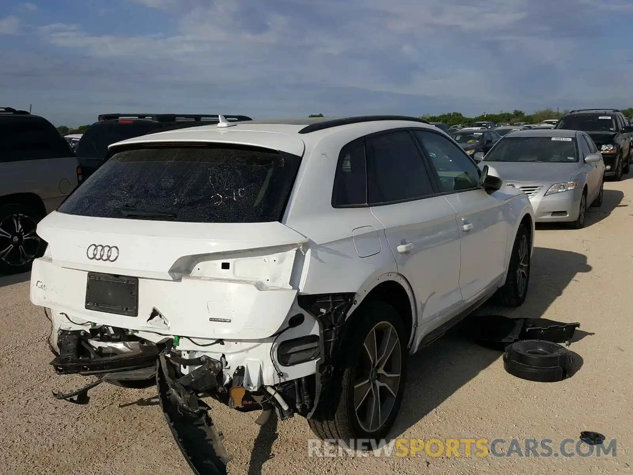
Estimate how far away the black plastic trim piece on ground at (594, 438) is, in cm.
361.3
